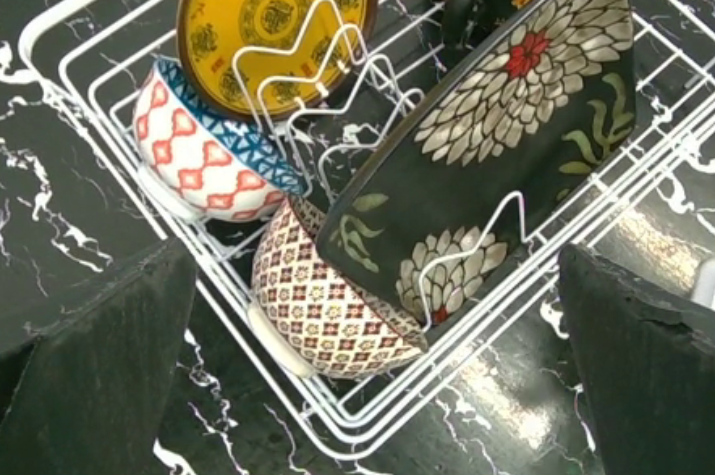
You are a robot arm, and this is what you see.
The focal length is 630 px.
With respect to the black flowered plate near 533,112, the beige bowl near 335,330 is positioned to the left in the frame.
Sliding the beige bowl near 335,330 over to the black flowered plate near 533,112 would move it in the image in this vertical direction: up.
